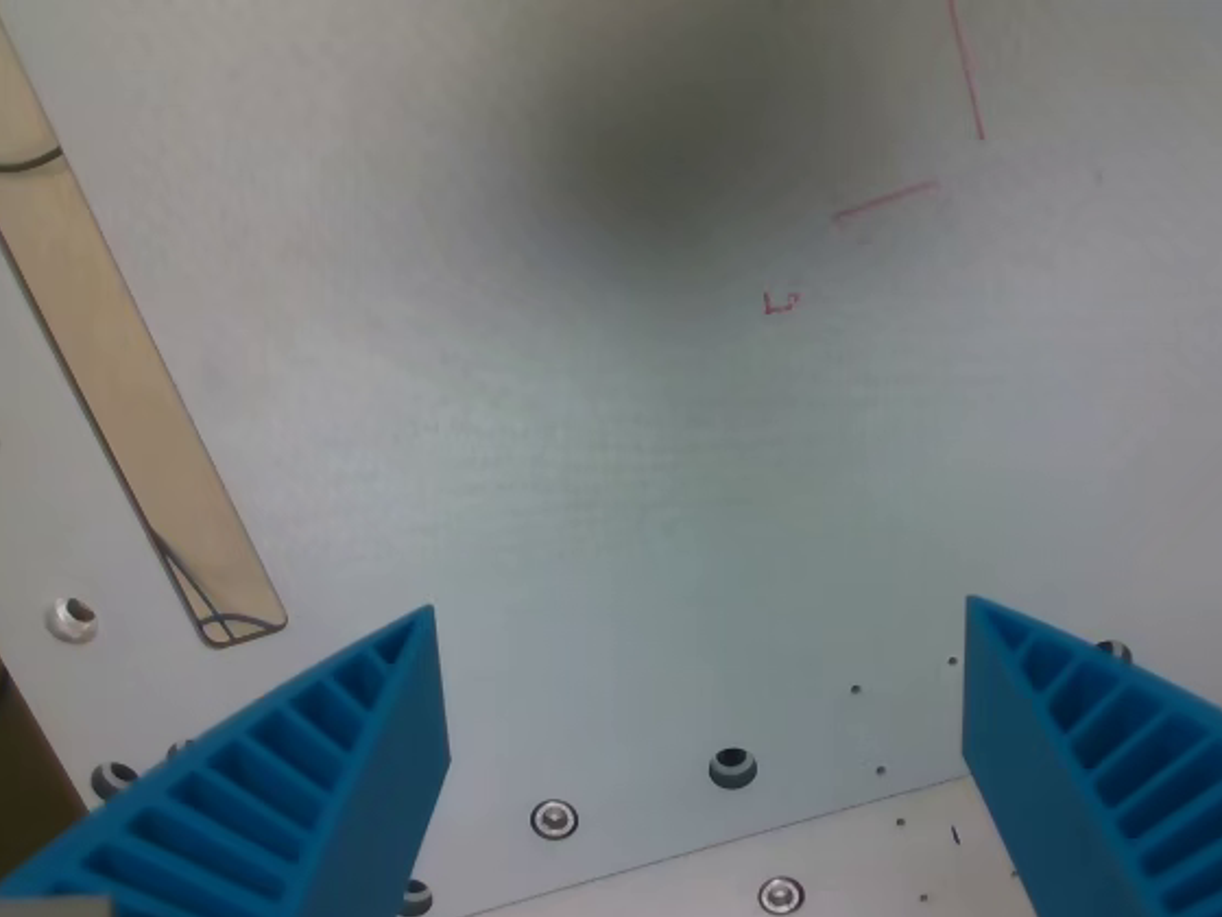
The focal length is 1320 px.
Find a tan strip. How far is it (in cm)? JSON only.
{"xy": [138, 372], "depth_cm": 43.0}
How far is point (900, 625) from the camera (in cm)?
47.3
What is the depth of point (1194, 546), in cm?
46.3
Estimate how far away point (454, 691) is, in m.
0.480
